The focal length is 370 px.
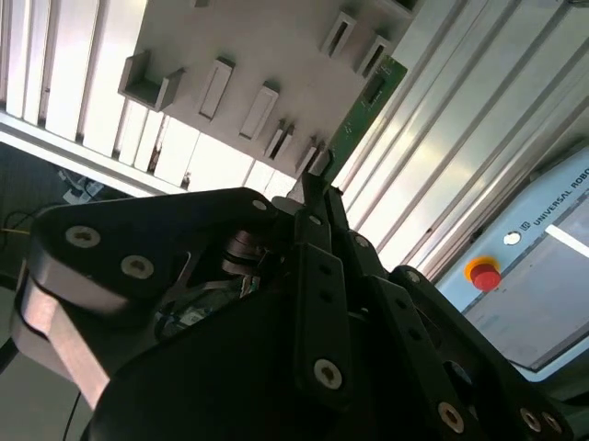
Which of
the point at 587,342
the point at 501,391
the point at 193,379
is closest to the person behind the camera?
the point at 193,379

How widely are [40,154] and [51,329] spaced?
1.326 feet

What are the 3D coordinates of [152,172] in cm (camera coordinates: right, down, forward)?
(-15.7, -5.1, 40.6)

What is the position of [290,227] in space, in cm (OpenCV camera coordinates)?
(-0.1, 0.3, 12.3)

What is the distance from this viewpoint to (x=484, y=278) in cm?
39.1

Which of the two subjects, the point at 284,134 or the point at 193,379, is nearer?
the point at 193,379

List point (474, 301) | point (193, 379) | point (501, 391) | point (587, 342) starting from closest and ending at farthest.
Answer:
point (193, 379)
point (501, 391)
point (474, 301)
point (587, 342)

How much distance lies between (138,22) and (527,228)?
1.410ft

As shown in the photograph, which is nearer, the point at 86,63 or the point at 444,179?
the point at 86,63

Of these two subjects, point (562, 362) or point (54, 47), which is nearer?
point (54, 47)

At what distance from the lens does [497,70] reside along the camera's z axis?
0.332 meters

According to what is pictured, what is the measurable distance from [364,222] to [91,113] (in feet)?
1.037

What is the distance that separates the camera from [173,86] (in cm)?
32.8

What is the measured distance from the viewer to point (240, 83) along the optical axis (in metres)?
0.340

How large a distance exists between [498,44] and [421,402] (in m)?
0.353

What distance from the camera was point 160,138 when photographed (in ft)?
1.267

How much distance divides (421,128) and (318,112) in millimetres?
105

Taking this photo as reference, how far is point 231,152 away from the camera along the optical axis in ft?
1.265

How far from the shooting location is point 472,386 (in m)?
0.096

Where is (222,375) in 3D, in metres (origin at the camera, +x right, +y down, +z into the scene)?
(-0.013, 0.028, 0.064)

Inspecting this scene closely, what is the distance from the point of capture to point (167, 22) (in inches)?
12.46

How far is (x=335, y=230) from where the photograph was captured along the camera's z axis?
13.8 cm

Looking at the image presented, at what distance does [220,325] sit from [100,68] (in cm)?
36.2
